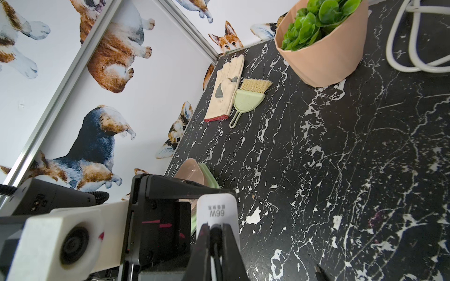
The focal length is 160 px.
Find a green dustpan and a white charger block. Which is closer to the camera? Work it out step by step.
Green dustpan: at (247, 100), depth ≈ 48.0 cm
White charger block: at (216, 206), depth ≈ 10.0 cm
Depths: 10.0 < 48.0
Closer: white charger block
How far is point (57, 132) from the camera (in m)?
0.528
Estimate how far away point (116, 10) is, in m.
0.545
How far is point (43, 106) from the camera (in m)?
0.495
